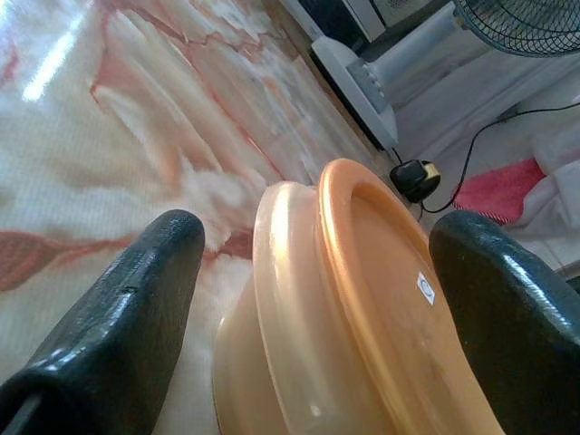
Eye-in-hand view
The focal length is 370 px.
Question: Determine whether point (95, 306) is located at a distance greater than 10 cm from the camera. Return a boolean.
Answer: false

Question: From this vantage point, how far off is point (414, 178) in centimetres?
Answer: 57.1 cm

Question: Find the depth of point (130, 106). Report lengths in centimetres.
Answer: 15.7 cm

